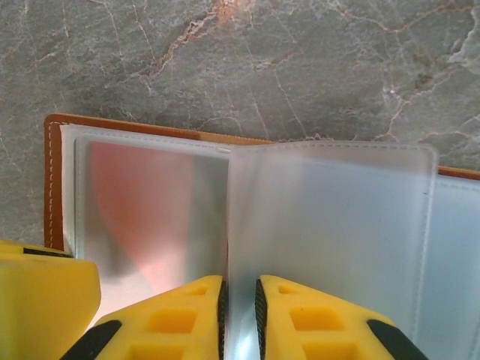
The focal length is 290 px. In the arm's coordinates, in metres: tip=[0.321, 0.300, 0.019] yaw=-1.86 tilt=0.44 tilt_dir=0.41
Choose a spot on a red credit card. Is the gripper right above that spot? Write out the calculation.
Red credit card: at (142, 202)
Going straight down, the gripper lands at: (244, 287)
Error right in the picture ≈ -0.032 m
Error up in the picture ≈ 0.027 m
Picture right, in the arm's axes = (cos(yaw), sin(yaw)) = (cos(-1.86), sin(-1.86)) = (-0.285, -0.958)
Picture up, in the arm's axes = (-sin(yaw), cos(yaw)) = (0.958, -0.285)
Move = error right × picture right + error up × picture up = -0.032 × (-0.285, -0.958) + 0.027 × (0.958, -0.285) = (0.035, 0.023) m
Target = tip + move = (0.321, 0.300) + (0.035, 0.023) = (0.356, 0.323) m
Distance to move = √(0.035² + 0.023²) = 0.042 m
Lined up (within 0.02 m)? 0.042 ≥ 0.02, so no
